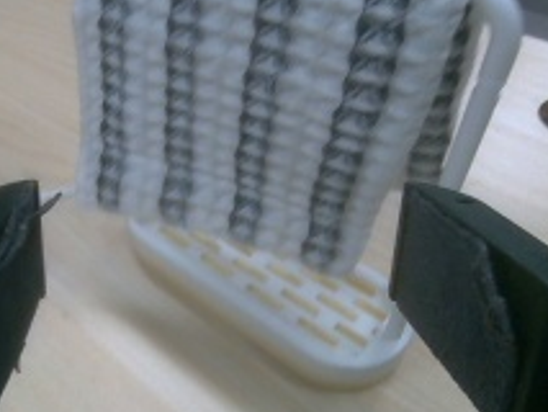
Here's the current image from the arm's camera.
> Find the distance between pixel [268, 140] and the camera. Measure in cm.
21.0 cm
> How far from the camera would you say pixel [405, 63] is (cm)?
16.7 cm
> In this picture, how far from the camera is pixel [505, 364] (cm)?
7.9 cm
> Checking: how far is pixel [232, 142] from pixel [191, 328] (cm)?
11.8 cm
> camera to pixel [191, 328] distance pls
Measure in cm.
29.3 cm
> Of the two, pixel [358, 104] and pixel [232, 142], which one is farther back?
pixel [232, 142]
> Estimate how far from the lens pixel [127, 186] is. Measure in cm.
25.5 cm
